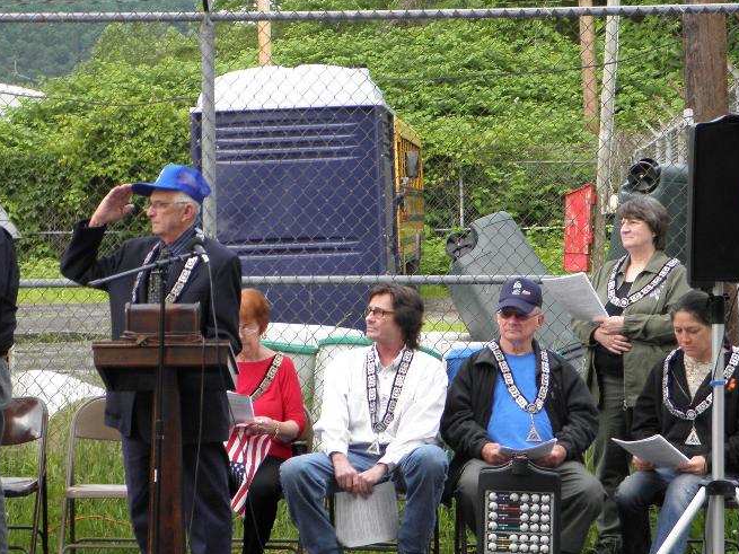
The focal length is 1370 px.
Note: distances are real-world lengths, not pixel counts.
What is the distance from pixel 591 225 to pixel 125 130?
5157 mm

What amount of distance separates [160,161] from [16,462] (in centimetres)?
804

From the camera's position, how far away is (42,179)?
11.6 m

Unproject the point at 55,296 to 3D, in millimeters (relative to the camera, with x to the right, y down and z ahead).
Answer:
(-2482, 153, 10770)

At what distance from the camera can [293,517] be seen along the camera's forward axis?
6.12 m

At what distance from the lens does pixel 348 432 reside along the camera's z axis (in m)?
6.28

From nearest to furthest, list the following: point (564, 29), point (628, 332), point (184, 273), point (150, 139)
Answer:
1. point (184, 273)
2. point (628, 332)
3. point (150, 139)
4. point (564, 29)

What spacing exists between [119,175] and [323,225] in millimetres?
2957

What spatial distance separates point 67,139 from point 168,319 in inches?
307

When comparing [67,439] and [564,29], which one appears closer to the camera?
[67,439]

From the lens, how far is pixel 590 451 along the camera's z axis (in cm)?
731

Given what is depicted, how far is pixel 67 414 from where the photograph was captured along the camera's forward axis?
7.66 m

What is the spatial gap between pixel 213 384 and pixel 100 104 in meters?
10.4

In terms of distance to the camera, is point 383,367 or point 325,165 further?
point 325,165

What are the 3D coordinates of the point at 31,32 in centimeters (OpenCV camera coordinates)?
(-501, -362, 2002)

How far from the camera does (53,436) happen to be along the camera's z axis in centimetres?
763

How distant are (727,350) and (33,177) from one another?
724cm

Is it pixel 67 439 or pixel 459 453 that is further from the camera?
pixel 67 439

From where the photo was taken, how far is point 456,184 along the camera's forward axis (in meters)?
16.1

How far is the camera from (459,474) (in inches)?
244

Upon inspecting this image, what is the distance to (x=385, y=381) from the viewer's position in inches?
249

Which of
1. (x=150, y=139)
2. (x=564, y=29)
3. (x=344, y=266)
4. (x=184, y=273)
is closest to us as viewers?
(x=184, y=273)

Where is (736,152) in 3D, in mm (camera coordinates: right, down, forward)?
(1413, -480, 5355)
